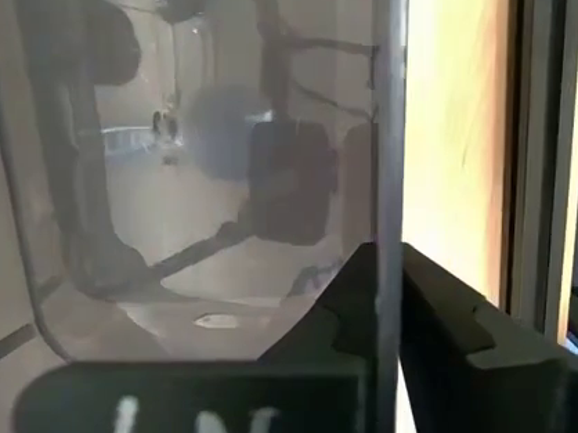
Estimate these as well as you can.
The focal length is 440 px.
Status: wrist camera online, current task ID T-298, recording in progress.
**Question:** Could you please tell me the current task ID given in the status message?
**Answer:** The current task ID is T-298.

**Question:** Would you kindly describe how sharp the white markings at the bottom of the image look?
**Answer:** The white markings look blurry and are cut off by the bottom edge of the image.

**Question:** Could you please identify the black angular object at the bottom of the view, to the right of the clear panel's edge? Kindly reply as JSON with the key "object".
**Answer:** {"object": "part of the gripper"}

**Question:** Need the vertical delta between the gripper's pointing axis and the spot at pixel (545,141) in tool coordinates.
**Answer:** Up 1.2 centimetres.

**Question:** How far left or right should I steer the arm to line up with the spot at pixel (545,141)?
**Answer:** Right 7.6 centimetres.

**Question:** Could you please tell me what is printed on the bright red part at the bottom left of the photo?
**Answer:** That part is black, not red; only partial white markings show.

